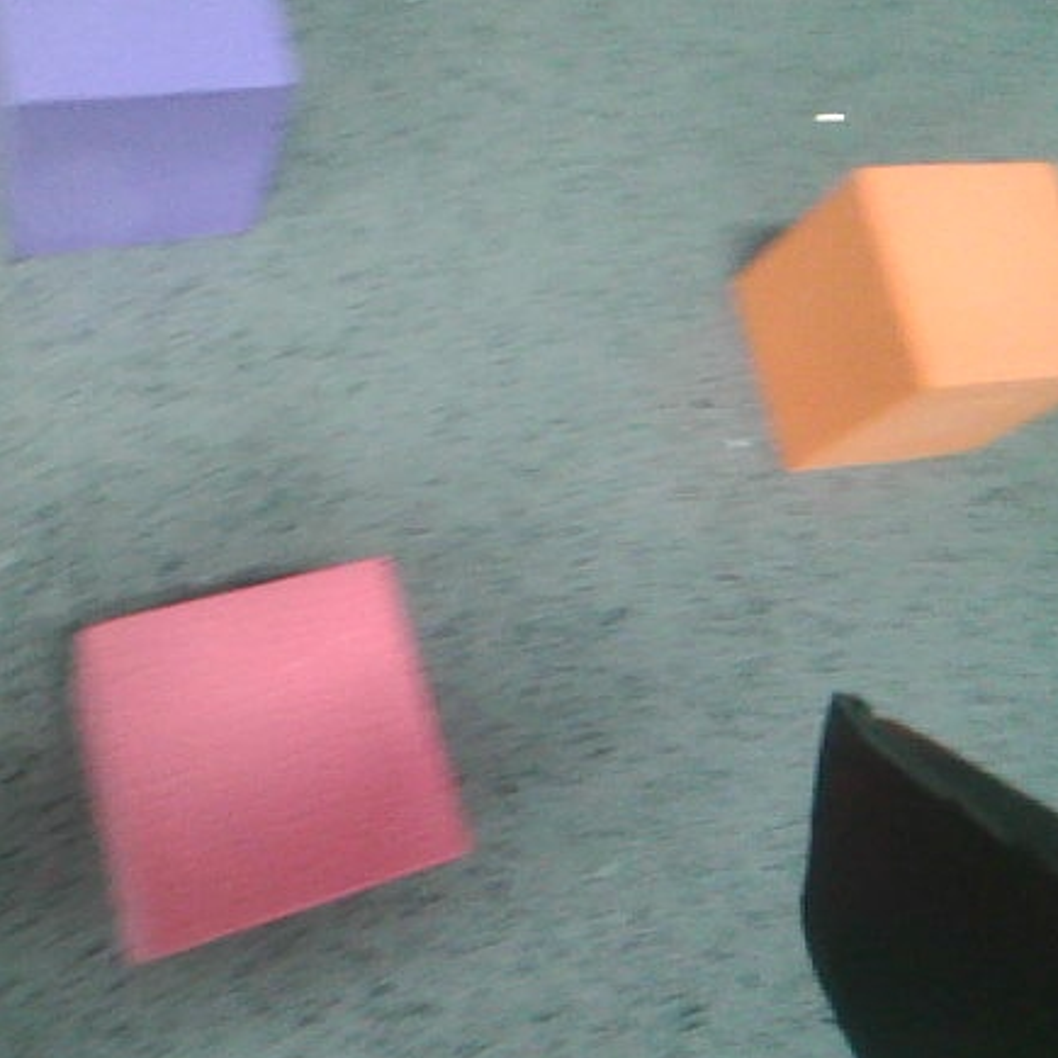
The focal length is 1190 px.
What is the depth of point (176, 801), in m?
0.21
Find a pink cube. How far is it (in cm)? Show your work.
Location: (263, 743)
Edges: (217, 596), (302, 908)
Size in the image = √((302 − 217)² + (908 − 596)²) = 323 px
Real size ≈ 5.8 cm
Depth = focal length × real size / size in the image = 1190 × 5.8 / 323 = 21.4 cm
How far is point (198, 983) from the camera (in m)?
0.26
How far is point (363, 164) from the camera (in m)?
0.33
